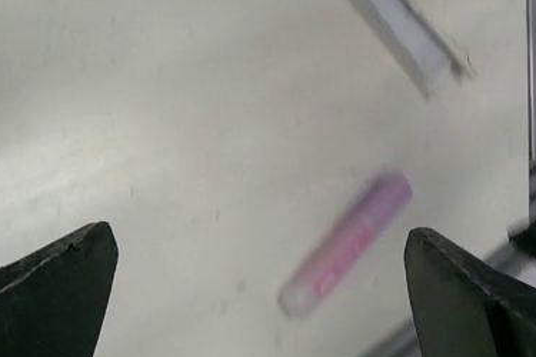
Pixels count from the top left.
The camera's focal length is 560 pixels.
1. What is the longest dimension of the pink translucent marker at pixel <389, 194>?
About 4.7 in.
